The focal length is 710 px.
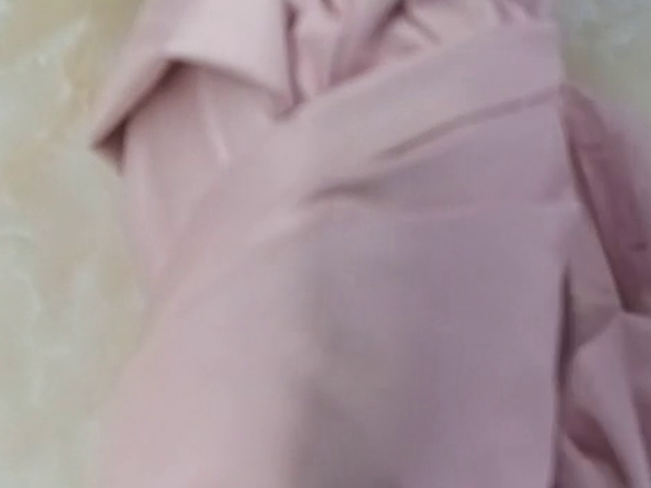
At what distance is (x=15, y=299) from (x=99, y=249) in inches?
0.71

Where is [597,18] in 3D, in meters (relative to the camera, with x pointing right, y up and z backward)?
(0.068, 0.056, -0.166)

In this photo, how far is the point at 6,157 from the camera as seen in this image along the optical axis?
0.128m

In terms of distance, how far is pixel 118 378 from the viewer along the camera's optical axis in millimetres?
125

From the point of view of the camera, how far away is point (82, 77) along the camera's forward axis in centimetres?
13.5

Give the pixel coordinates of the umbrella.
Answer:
(349, 327)

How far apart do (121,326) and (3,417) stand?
0.090ft

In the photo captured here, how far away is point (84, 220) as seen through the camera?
0.424 feet

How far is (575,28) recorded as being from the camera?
0.164 m

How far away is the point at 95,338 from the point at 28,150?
0.039m

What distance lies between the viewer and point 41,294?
0.125m

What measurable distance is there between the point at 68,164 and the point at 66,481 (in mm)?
59

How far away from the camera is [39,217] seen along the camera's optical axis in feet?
0.419

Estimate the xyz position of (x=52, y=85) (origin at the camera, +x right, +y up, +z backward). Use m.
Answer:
(-0.054, 0.031, -0.133)

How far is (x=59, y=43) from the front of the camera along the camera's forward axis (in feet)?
0.443
